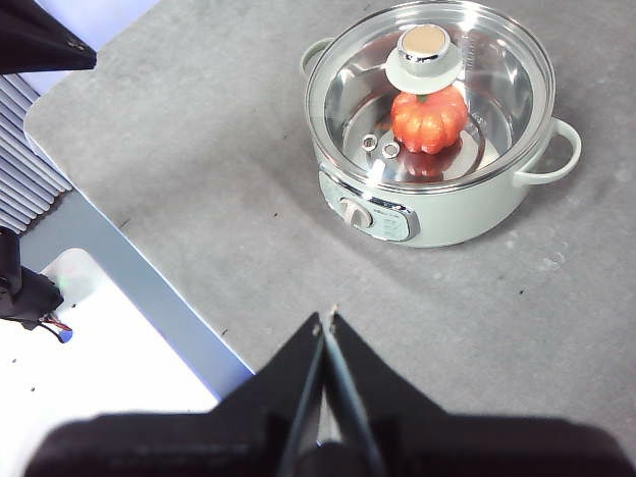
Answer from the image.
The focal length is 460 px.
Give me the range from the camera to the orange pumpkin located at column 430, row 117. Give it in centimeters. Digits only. 47.0
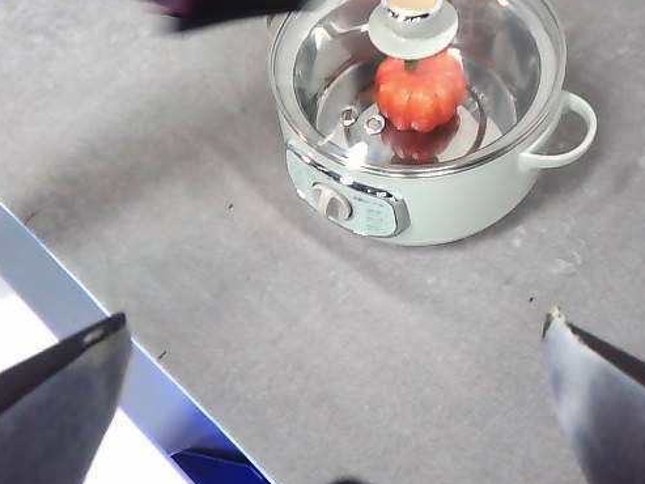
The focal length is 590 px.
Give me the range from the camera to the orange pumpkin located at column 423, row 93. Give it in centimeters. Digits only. 49.5
